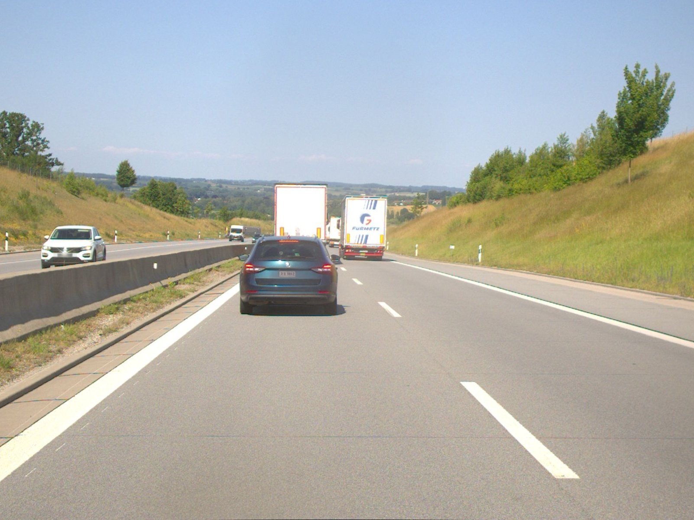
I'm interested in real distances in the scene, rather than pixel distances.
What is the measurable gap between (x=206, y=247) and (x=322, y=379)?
113 ft

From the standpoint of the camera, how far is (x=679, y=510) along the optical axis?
8.25 m

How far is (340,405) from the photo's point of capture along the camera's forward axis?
13.1 m

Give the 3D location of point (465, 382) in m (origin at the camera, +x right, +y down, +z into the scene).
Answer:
(1.21, 1.24, 15.15)

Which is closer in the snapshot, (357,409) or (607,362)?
(357,409)

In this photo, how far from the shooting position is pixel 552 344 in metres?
20.5

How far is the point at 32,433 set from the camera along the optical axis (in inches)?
436

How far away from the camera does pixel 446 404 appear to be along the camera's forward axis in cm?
1334

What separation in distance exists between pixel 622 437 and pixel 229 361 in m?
7.08

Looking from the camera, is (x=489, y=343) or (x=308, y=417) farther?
(x=489, y=343)

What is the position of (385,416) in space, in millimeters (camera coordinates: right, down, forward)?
(320, 1291, 12313)

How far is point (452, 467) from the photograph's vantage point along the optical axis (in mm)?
9709

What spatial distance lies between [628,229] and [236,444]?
54.1 metres

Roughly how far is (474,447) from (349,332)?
12.1 meters

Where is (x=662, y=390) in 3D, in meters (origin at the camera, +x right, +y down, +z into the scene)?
(3.10, 1.27, 14.66)

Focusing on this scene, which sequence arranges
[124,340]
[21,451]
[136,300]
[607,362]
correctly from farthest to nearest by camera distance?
[136,300], [124,340], [607,362], [21,451]

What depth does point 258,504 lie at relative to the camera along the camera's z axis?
328 inches

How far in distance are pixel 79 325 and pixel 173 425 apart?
9861 millimetres

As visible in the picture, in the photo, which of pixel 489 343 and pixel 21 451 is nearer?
pixel 21 451

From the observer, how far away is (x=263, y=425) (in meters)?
11.7

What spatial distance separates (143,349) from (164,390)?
4.94 metres

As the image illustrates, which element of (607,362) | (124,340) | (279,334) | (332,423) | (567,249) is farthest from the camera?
(567,249)

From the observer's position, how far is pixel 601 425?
39.1 feet
